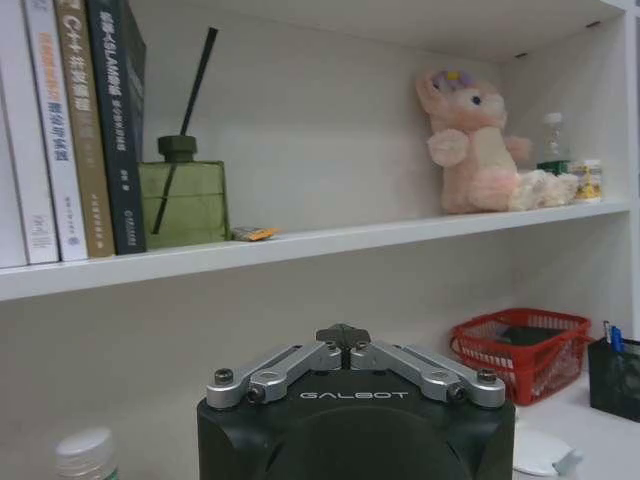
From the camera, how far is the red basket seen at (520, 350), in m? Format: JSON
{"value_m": 0.655}
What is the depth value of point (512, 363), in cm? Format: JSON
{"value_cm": 67.3}
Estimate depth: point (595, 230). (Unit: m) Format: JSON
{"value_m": 0.758}
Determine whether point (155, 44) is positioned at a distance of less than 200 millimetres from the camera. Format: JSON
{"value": false}
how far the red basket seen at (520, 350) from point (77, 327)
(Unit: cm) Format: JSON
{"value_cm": 66.0}
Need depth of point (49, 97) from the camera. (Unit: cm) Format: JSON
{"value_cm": 30.5}
